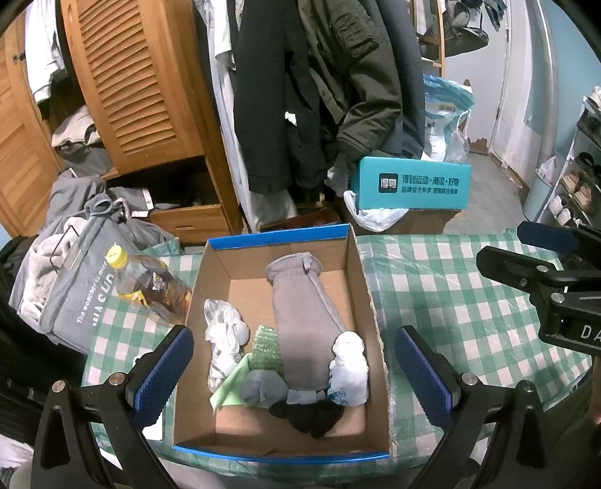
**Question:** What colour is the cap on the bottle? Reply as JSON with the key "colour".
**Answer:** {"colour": "yellow"}

**Question:** How distant is the bottle located at <146, 286> from the spot at <274, 181>?
**Answer:** 42.0 cm.

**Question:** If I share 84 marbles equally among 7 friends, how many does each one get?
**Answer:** Each friend gets 12 marbles.

**Question:** depth of the cardboard box located at <282, 345>
**Answer:** 30.7 cm.

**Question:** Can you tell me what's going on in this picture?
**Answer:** Two black gripper arms reach toward an open cardboard box holding rolled and bundled fabric items, in a cluttered room with hanging jackets, a wooden wardrobe and a shoe rack.

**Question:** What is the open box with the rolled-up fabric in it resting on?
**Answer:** A checked tablecloth

**Question:** I want to know how far the bottle located at <146, 286> is from the camera.
**Answer:** 28.7 cm.

